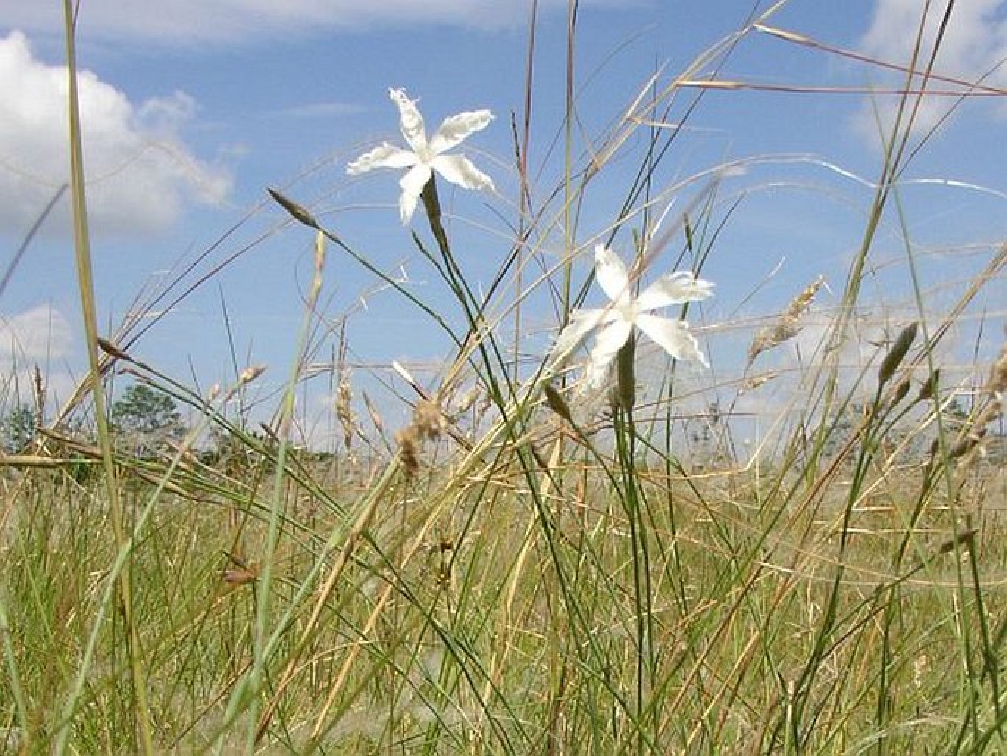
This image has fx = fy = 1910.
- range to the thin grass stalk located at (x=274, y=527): 456 millimetres
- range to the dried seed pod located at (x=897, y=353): 512 millimetres
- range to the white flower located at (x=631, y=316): 472 millimetres
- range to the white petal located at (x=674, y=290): 468 millimetres
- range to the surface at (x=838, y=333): 597 millimetres
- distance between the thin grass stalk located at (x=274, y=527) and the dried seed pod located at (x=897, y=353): 175 millimetres
